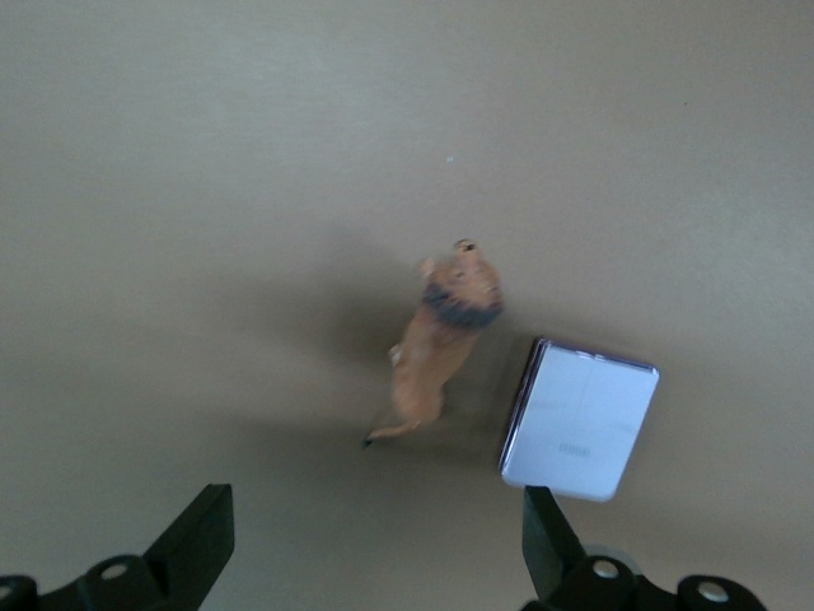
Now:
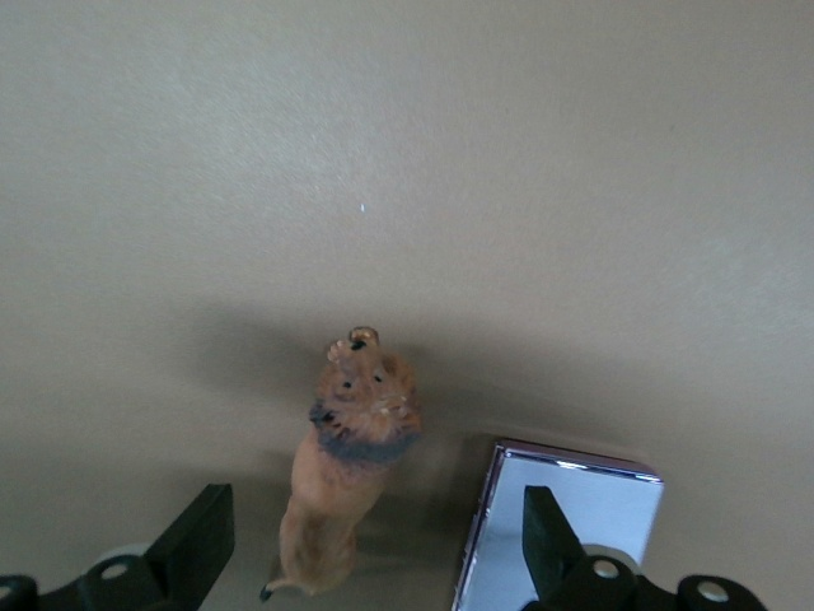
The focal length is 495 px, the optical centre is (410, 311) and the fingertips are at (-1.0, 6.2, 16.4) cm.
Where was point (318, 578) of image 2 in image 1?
[420, 416]
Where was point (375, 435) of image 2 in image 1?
[481, 304]
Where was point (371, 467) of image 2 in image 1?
[471, 331]
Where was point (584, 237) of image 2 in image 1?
[612, 187]
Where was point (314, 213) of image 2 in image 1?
[413, 162]
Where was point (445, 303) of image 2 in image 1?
[506, 233]
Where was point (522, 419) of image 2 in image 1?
[556, 325]
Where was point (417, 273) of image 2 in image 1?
[487, 209]
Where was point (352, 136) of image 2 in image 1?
[444, 105]
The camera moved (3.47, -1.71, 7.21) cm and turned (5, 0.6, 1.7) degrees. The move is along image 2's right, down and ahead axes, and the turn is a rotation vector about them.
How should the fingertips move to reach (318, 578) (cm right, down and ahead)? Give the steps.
In image 1: (420, 416)
Lens distortion: small
With the camera's turn undone = (420, 416) rotated by (-5, -0.6, -1.7) degrees = (419, 462)
Disparity in y = 462 - 578 = -116 px
Pixels from centre = 462 - 311 = 151 px
Depth = (focal length · move down - pixels from centre · move ahead) / disparity = (495 · (-1.71) - 151 · 7.21) / (-116) = (-846.45 - 1088.71) / (-116) = -1935.16 / (-116) = 16.7 cm
Right of the camera = (x - centre x) · depth / focal length = (318 - 410) · 16.7 / 495 = -3.1 cm
Down from the camera = (y - centre y) · depth / focal length = (578 - 311) · 16.7 / 495 = 9.0 cm
From the fingertips = (right, down, depth) - fingertips = (-3.1, 9.0, 16.7) - (-1.0, 6.2, 16.4) = (-2.1, 2.8, 0.3) cm
Is that point where the fingertips would close? no
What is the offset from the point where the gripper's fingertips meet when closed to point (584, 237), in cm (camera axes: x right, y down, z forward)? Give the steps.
In image 1: (612, 187)
Lens distortion: small, but the parallax is too slight for a reliable depth
Depth by eye ≈ 20.6 cm
Right of the camera = (x - centre x) · depth / focal length = (584 - 410) · 20.6 / 495 = 7.2 cm
Down from the camera = (y - centre y) · depth / focal length = (237 - 311) · 20.6 / 495 = -3.1 cm
From the fingertips = (right, down, depth) - fingertips = (7.2, -3.1, 20.6) - (-1.0, 6.2, 16.4) = (8.2, -9.3, 4.2) cm
Is that point where the fingertips would close? no
